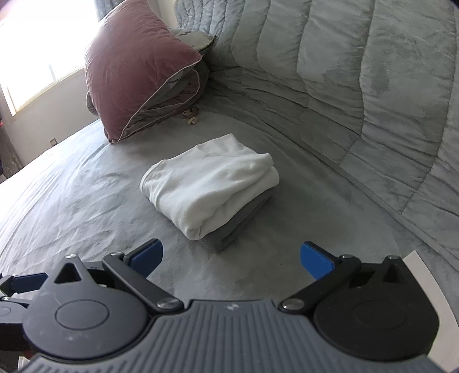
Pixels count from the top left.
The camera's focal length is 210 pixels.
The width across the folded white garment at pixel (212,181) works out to 16.7cm.
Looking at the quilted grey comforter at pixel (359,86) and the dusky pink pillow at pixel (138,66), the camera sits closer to the quilted grey comforter.
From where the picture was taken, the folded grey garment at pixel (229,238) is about 30.2cm away.
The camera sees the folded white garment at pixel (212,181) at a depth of 28.9cm.
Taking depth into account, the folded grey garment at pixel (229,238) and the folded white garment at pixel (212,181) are 8.6cm apart.
